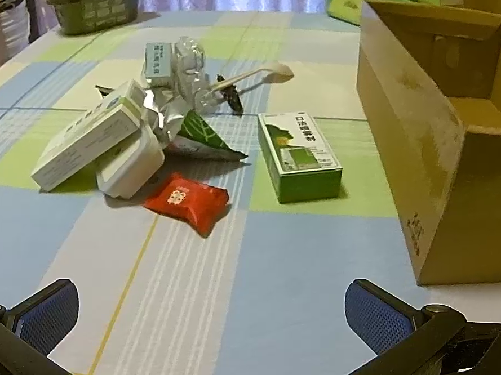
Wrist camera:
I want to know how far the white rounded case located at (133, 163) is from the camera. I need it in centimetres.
approx. 35.5 centimetres

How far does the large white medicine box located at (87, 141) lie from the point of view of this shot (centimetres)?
approx. 36.5 centimetres

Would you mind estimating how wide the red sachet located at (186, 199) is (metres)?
approx. 0.036 metres

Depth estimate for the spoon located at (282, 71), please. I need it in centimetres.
approx. 56.8 centimetres

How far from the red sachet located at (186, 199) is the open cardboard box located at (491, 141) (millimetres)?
approx. 236 millimetres

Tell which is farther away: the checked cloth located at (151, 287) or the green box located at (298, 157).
the green box

